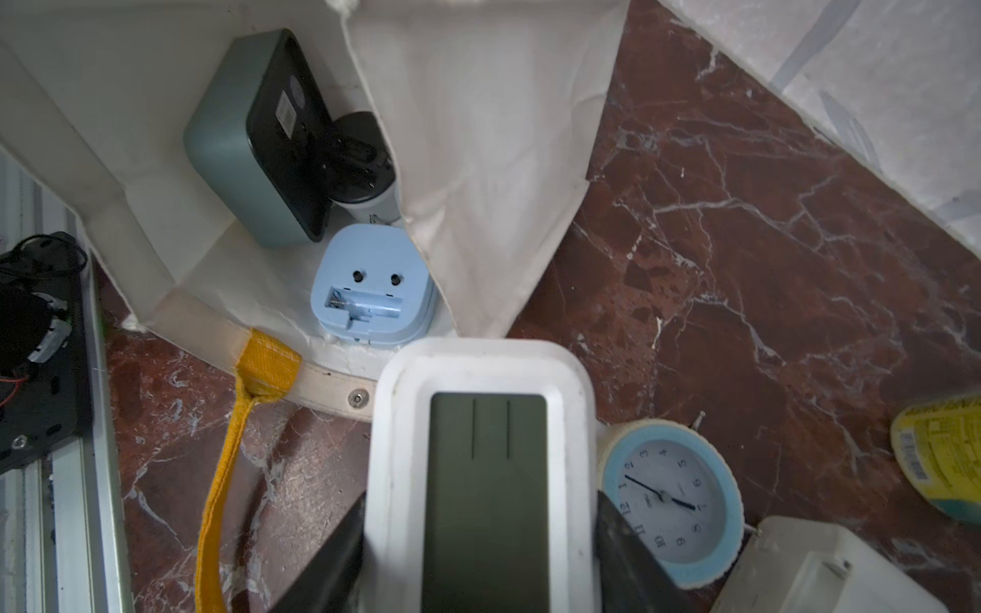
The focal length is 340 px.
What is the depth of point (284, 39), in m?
0.263
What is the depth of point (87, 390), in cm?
27.9
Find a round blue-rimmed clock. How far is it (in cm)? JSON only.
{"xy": [672, 493], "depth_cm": 20.4}
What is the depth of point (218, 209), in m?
0.248
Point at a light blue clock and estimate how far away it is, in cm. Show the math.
Pixel: (372, 288)
Opposite edges: (367, 343), (385, 225)
Apparent span = sqrt((385 - 367)^2 + (343 - 225)^2) = 119 px
Actual span: about 9.0 cm
Distance from the camera = focal length * actual span / apparent span = 340 * 9.0 / 119 = 25.7 cm
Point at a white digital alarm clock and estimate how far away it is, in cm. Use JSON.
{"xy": [485, 477], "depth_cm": 7.7}
